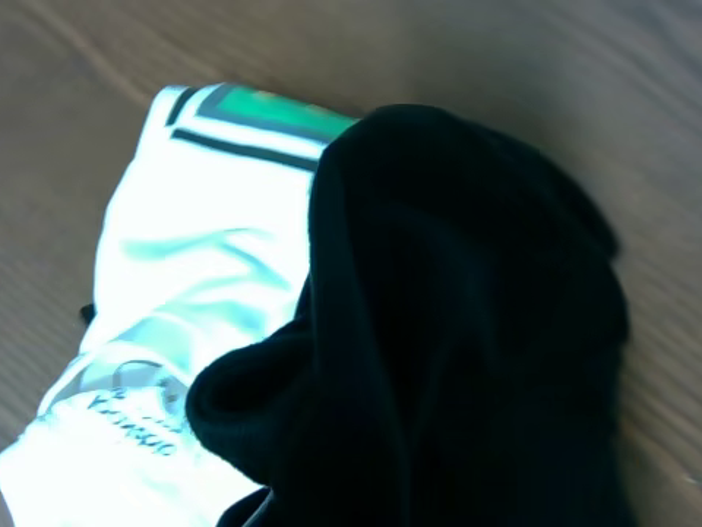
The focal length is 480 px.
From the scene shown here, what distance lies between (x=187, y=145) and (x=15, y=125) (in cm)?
14.5

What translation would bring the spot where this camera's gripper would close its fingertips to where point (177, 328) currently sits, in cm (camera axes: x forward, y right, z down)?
(8.7, -6.6, -0.9)

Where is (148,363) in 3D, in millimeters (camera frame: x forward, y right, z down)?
(175, -75, 37)

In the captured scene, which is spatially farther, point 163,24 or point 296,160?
point 163,24

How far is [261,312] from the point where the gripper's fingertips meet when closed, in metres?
0.096

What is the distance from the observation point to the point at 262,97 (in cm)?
21.3

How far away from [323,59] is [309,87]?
0.069ft

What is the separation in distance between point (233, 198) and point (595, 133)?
0.221 meters

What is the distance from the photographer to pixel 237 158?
0.202 m

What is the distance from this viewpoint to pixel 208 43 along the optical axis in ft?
0.947

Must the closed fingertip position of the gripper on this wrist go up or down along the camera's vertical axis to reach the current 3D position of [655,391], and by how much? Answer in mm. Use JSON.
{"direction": "down", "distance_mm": 36}

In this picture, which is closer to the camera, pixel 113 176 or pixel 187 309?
pixel 187 309

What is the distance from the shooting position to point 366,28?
0.294 m

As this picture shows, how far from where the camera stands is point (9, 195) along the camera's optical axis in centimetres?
26.5

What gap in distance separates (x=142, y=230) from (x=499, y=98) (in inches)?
8.52

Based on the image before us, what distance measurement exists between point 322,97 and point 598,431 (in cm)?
23.6

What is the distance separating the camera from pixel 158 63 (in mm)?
285

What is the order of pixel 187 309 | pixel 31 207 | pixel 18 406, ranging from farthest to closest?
1. pixel 31 207
2. pixel 18 406
3. pixel 187 309

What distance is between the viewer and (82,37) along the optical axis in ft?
0.941

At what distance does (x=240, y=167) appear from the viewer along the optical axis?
202 mm

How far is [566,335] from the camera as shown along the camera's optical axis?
24.2 cm

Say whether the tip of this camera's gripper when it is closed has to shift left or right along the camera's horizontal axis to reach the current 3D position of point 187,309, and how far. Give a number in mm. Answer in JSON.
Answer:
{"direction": "left", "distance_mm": 64}

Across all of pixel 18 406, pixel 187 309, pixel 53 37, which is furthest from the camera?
pixel 53 37

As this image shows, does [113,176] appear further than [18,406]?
Yes

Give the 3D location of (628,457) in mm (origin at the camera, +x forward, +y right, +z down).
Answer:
(246, 146, 102)

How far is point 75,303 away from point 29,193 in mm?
70

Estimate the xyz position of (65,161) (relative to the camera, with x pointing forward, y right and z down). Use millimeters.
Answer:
(270, -163, -58)
